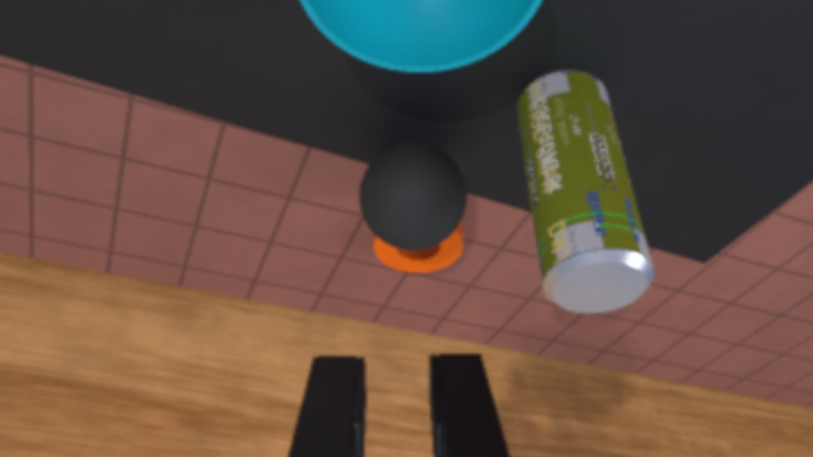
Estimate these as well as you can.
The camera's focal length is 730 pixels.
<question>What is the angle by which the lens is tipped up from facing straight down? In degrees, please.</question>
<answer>52 degrees</answer>
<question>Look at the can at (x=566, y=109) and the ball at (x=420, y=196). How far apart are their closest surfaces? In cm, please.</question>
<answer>4 centimeters</answer>
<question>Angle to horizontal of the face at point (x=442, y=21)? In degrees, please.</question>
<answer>61 degrees</answer>
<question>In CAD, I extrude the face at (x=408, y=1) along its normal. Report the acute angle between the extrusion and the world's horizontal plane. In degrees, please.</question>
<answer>35 degrees</answer>
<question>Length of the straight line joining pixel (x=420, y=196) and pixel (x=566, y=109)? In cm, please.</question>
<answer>9 centimeters</answer>
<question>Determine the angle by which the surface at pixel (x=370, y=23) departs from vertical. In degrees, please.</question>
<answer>25 degrees</answer>
